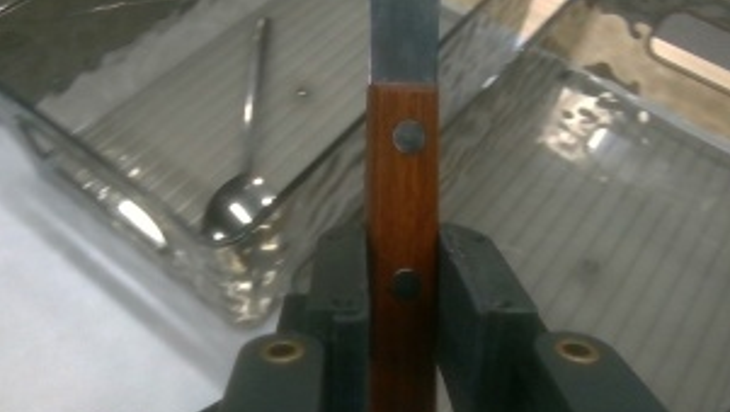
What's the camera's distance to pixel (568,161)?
~29.4 centimeters
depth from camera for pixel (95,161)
~17.9 centimeters
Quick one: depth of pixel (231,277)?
~18.4 centimeters
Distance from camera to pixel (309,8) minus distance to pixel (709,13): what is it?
~8.0 centimeters
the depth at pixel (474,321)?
~6.9 centimeters
